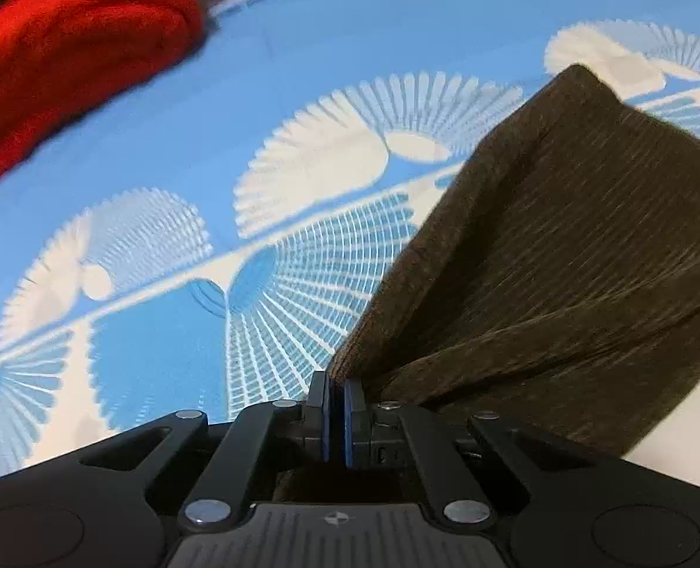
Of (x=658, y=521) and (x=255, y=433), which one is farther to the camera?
(x=255, y=433)

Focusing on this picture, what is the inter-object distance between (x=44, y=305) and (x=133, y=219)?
0.402 ft

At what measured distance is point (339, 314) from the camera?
0.847 feet

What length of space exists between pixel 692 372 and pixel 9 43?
0.78 metres

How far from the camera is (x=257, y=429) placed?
3.33 inches

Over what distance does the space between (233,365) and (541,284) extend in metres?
0.18

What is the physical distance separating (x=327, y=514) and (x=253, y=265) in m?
0.25

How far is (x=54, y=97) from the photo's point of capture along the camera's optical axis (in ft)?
1.69

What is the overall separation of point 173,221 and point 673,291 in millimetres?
365

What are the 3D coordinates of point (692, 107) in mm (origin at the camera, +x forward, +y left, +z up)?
(271, -297, 151)

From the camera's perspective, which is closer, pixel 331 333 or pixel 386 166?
pixel 331 333

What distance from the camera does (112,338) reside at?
297 mm

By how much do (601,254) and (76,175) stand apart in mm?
560

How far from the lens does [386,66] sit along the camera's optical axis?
398 mm

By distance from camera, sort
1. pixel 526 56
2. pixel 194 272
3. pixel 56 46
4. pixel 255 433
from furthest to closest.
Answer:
pixel 56 46 > pixel 526 56 > pixel 194 272 > pixel 255 433

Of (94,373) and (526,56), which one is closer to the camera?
(94,373)

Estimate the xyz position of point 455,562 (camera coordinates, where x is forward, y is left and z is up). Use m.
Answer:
(0.047, -0.014, -0.036)

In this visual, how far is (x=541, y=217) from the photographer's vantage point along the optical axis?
9.19 inches

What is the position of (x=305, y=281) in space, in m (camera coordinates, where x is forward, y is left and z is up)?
(0.278, 0.028, 0.002)

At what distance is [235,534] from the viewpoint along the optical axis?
2.04 inches

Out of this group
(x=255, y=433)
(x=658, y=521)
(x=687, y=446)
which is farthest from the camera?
(x=687, y=446)

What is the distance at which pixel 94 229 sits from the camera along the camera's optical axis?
0.39 m

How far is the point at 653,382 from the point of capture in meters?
0.17
